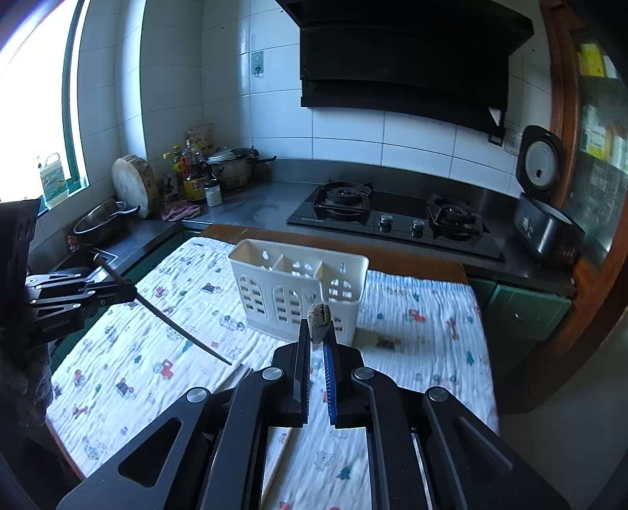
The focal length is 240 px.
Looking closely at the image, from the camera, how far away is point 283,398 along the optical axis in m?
0.068

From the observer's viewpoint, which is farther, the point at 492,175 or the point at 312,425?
the point at 492,175

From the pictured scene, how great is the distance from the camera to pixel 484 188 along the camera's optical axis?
869 millimetres

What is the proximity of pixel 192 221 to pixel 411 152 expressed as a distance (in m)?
0.962

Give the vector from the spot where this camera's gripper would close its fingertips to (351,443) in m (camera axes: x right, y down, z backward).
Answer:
(0.047, 0.185, -0.112)

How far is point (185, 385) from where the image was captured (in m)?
0.303

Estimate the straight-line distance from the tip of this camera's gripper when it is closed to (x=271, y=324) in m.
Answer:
0.262

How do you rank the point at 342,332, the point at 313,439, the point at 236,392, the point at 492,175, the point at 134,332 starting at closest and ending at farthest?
the point at 236,392
the point at 313,439
the point at 342,332
the point at 134,332
the point at 492,175

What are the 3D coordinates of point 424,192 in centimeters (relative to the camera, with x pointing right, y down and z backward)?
(50.7, -34.3, -98.6)

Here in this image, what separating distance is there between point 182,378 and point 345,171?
1.030 m

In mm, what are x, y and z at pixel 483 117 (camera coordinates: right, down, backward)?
(709, -623, -668)

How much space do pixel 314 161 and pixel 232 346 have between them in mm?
955

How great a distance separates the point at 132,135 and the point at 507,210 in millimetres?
1830

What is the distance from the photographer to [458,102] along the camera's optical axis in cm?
68.1

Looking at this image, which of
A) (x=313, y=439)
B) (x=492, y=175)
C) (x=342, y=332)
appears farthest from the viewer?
(x=492, y=175)

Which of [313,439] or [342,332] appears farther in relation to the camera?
[342,332]

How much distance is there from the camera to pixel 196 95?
966 millimetres

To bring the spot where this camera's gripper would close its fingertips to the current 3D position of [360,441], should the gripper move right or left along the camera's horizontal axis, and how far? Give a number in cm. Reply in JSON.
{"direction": "right", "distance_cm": 5.9}

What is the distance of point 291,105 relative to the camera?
95.4cm

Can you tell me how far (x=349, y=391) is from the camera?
7.0 centimetres

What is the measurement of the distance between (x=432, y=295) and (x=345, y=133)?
84.5 centimetres

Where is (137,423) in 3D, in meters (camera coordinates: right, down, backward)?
(-0.262, 0.233, -0.231)

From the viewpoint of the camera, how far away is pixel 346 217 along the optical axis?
2.677 ft

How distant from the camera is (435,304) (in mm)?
444

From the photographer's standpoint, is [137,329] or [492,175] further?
[492,175]

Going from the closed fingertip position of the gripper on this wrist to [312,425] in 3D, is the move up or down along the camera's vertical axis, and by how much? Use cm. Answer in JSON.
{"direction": "down", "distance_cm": 16.8}

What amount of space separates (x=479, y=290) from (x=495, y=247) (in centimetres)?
19.3
